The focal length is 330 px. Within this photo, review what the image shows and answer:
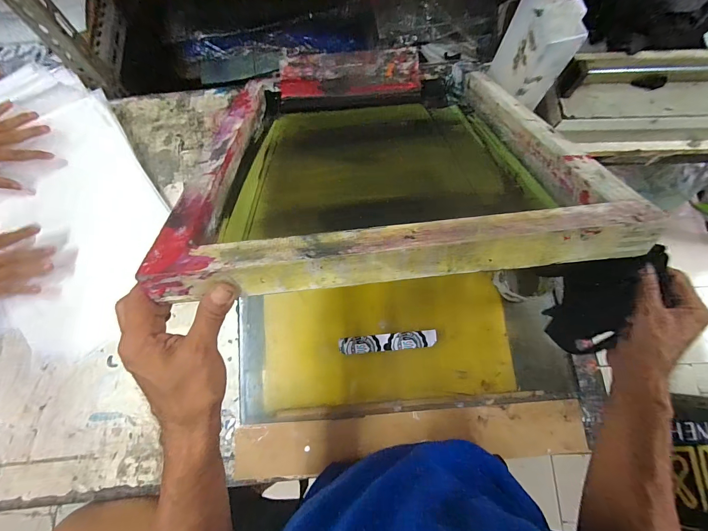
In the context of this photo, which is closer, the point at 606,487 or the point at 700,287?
the point at 606,487

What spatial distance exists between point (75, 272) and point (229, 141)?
381mm

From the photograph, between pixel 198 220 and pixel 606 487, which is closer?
pixel 198 220

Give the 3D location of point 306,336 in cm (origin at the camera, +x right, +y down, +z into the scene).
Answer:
(-8.4, 12.6, 57.5)

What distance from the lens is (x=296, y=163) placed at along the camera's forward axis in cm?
43.9

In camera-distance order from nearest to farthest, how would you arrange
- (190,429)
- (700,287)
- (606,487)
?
(190,429) < (606,487) < (700,287)

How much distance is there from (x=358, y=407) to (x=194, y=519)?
0.30 meters

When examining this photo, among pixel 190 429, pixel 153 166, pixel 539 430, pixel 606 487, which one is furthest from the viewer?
pixel 153 166

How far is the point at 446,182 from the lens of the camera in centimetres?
37.8

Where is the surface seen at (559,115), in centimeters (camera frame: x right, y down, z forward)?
(39.7, -29.0, 63.1)

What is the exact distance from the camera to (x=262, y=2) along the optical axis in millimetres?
748

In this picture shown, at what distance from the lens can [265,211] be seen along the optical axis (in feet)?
1.18

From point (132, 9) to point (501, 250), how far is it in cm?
90.9

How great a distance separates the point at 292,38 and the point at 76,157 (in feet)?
1.79

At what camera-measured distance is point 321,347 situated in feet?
1.90

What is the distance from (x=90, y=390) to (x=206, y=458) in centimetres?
40.6

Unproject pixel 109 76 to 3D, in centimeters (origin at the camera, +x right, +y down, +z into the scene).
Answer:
(-47.9, -37.1, 64.1)

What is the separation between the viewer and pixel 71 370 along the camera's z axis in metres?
0.54

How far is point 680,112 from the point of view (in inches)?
24.14

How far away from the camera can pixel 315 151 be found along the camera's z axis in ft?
1.52

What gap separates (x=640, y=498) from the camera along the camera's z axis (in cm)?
31.0

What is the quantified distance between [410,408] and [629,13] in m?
0.73

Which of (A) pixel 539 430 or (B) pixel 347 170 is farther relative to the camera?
(A) pixel 539 430
